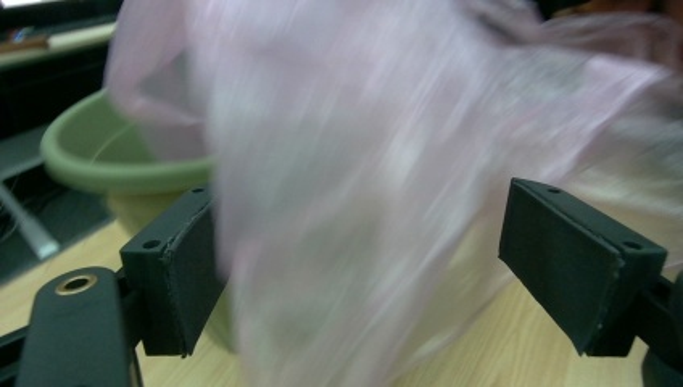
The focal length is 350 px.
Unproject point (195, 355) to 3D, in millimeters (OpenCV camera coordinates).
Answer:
(-123, 137, 294)

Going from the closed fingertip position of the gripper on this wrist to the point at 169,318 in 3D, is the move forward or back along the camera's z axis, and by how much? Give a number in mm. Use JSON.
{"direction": "back", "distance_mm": 47}

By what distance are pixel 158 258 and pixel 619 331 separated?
88 millimetres

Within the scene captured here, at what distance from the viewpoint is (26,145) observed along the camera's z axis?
153.0 centimetres

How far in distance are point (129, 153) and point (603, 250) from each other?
0.992 feet

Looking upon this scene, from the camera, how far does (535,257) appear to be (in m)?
0.083

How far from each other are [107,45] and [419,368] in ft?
6.788

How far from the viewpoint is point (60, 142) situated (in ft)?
0.667

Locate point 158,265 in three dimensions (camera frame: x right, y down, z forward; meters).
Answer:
(-0.033, 0.013, 0.064)

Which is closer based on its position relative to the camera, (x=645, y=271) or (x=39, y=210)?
(x=645, y=271)

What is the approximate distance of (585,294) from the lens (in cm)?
6.9

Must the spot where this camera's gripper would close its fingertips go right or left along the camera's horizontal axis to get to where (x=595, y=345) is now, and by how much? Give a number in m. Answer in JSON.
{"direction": "right", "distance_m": 0.040}

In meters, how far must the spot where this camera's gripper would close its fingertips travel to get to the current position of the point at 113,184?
0.124

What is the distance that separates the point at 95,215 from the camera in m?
1.617

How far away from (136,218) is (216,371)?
161 mm

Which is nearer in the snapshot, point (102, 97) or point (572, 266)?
point (572, 266)

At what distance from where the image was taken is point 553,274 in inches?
3.06

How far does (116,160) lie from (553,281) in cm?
28.7

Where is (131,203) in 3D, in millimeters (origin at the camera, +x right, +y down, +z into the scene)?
(-107, 5, 177)

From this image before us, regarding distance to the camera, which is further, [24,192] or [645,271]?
[24,192]

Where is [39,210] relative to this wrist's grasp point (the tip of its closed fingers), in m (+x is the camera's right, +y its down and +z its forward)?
(-1.481, 0.073, 1.574)

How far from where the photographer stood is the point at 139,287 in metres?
0.066

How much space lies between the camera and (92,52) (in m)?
1.668

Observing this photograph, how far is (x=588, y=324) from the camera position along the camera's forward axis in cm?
6.8

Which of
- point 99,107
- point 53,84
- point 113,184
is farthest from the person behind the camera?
point 53,84

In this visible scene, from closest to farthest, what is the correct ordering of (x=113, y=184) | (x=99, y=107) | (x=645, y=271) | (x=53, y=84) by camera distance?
1. (x=645, y=271)
2. (x=113, y=184)
3. (x=99, y=107)
4. (x=53, y=84)
